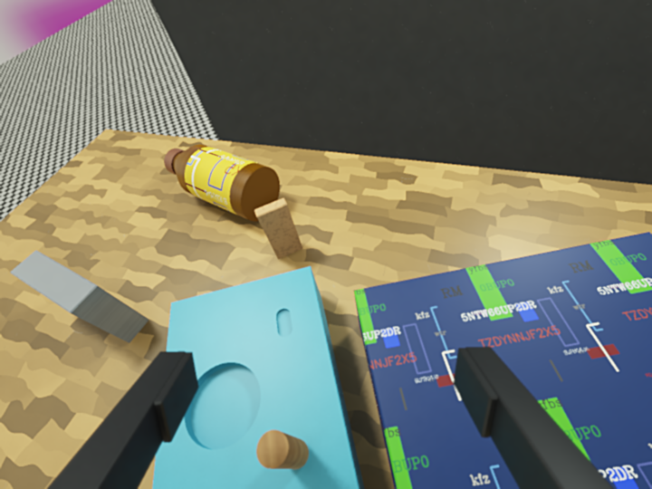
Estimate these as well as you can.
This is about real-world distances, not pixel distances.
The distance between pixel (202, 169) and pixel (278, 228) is 11.0 centimeters.
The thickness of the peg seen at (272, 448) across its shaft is 1.3 centimeters.
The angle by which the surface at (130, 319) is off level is 90 deg.
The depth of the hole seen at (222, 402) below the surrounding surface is 0.8 centimeters.
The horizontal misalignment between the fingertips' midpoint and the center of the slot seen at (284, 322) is 6.7 centimeters.
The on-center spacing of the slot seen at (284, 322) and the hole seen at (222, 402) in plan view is 5.8 centimeters.
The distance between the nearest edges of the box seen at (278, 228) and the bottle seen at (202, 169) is 3.9 centimeters.
